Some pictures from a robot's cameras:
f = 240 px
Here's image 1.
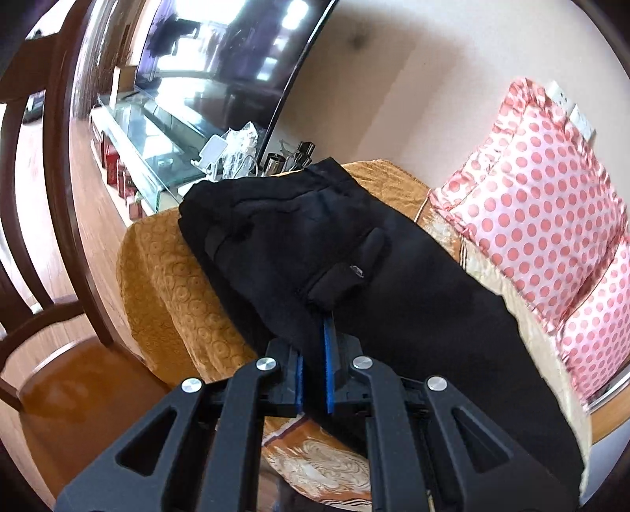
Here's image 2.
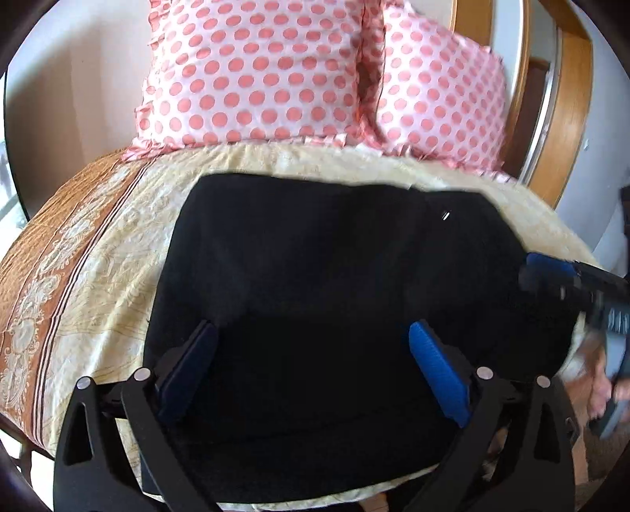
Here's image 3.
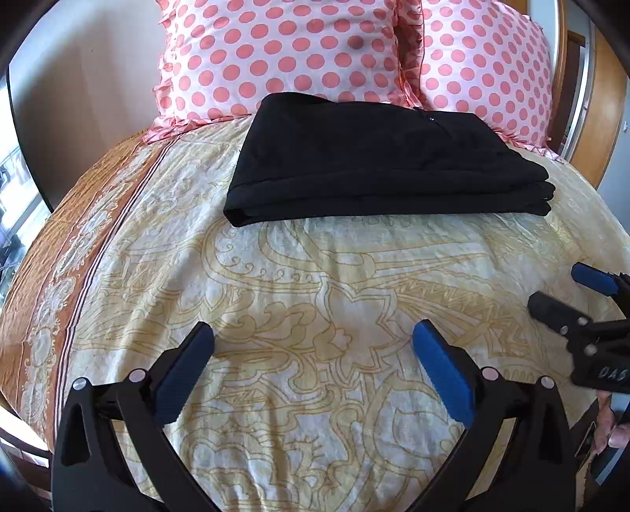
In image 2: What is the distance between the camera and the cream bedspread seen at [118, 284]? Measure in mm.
approximately 143 millimetres
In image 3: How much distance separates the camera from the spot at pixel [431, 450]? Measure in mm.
approximately 75 millimetres
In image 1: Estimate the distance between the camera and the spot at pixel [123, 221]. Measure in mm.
approximately 863 millimetres
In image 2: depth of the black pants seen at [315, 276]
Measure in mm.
approximately 142 millimetres
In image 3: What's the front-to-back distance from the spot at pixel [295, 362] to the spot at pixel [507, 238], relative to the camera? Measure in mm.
approximately 51 millimetres
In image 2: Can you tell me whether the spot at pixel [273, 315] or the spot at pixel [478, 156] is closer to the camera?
the spot at pixel [273, 315]
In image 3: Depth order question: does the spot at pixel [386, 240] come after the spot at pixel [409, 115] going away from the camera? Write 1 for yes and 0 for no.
0
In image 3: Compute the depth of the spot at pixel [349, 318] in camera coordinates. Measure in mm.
approximately 122 millimetres
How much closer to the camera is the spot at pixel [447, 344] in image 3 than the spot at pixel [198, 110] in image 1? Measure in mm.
599 millimetres
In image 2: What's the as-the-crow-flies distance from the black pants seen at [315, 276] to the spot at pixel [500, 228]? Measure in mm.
approximately 204 millimetres
